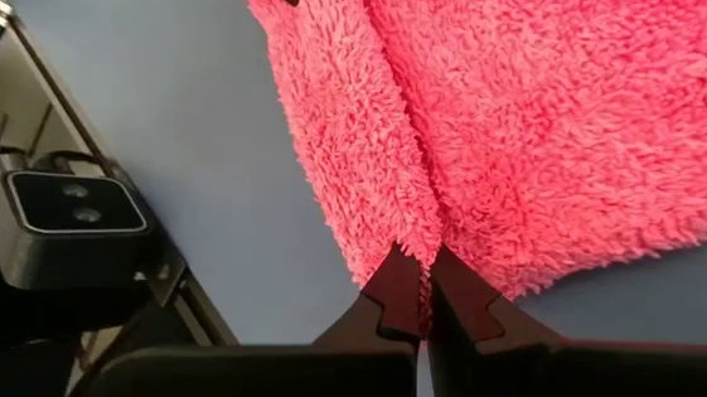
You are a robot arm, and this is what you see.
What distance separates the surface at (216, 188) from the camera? About 16.9cm.
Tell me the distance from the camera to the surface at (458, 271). About 8.4cm.
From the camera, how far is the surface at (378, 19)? About 13.5cm.
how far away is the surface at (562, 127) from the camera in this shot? About 10.8cm.
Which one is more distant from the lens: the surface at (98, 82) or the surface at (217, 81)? The surface at (98, 82).
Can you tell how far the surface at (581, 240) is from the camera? About 10.1cm.
